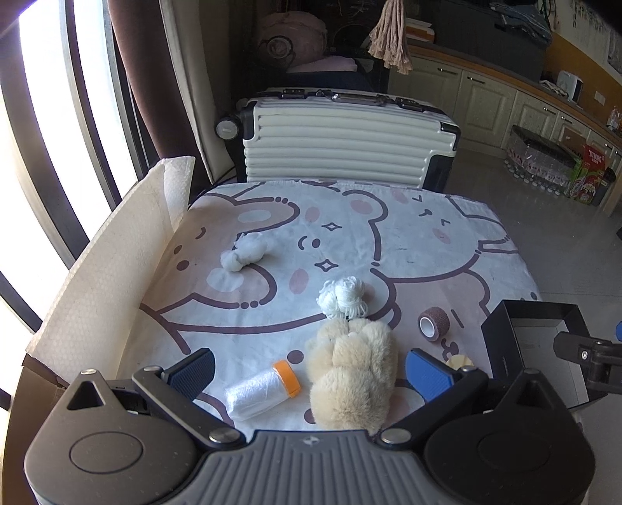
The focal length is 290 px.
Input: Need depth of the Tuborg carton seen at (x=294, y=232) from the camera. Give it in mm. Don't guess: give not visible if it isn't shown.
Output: not visible
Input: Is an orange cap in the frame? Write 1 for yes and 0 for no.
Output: 1
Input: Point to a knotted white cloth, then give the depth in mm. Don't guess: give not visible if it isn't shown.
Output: (x=246, y=256), 449 millimetres
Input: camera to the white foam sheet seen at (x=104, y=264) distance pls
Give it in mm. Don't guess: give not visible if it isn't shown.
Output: 322 millimetres.
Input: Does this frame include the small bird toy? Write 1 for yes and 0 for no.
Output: 0
